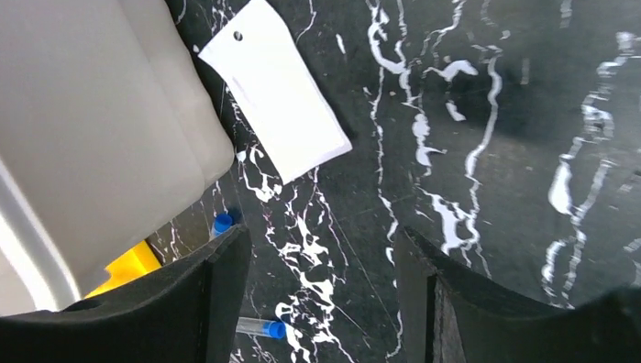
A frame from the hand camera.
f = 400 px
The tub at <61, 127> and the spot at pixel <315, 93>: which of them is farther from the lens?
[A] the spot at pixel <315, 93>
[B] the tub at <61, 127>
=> [A] the spot at pixel <315, 93>
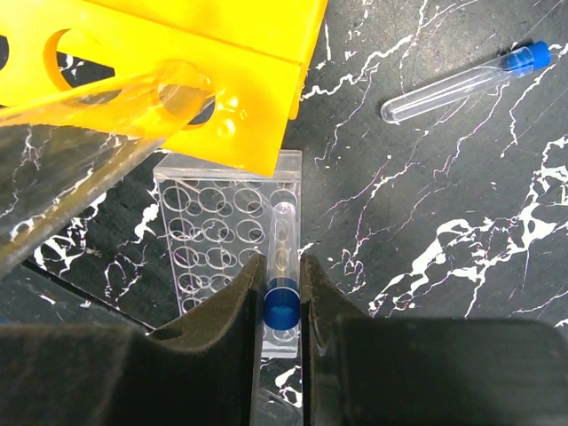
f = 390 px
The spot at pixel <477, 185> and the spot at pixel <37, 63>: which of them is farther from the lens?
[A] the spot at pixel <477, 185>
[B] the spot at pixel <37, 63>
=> [A] the spot at pixel <477, 185>
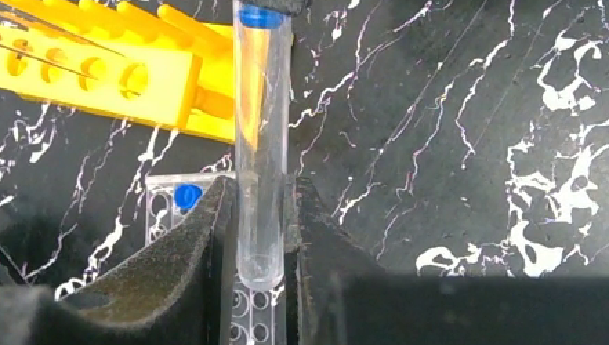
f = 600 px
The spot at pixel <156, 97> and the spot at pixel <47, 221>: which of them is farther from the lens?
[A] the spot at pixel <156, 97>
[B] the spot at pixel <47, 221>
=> [B] the spot at pixel <47, 221>
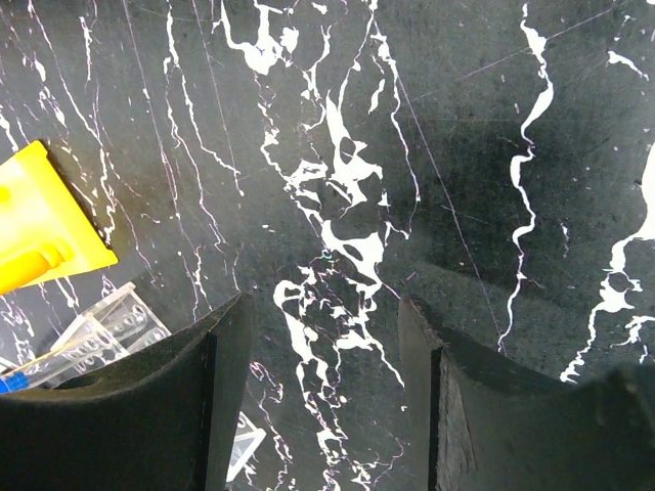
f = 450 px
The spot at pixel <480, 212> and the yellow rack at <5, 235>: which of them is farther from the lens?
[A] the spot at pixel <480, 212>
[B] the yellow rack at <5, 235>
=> [B] the yellow rack at <5, 235>
